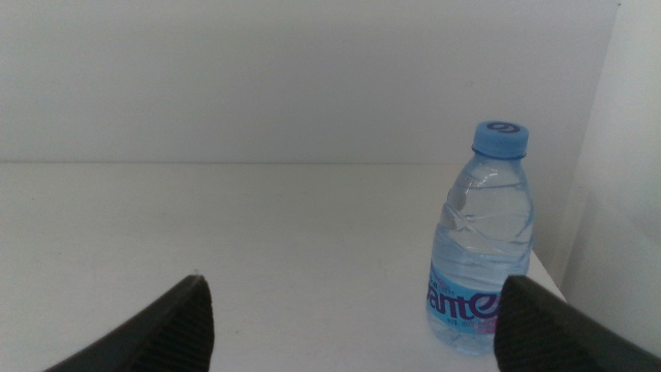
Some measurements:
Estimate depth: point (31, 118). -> 623 mm.
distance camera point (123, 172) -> 615 mm.
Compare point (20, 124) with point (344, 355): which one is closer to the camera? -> Point (344, 355).
